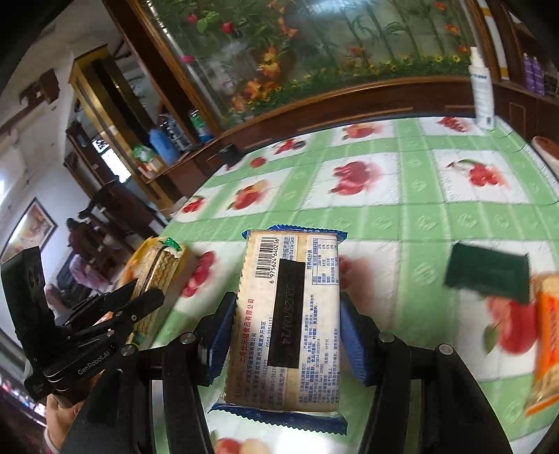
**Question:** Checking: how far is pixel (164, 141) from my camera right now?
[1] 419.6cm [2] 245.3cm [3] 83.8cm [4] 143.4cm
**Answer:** 4

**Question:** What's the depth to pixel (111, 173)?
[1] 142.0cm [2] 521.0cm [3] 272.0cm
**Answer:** 3

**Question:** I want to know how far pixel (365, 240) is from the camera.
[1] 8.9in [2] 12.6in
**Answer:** 1

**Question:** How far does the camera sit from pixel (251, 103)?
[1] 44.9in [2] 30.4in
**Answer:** 1

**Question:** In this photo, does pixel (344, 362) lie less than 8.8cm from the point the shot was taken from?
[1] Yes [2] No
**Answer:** 2

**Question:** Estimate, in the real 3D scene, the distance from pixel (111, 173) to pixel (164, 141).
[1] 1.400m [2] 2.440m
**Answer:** 2

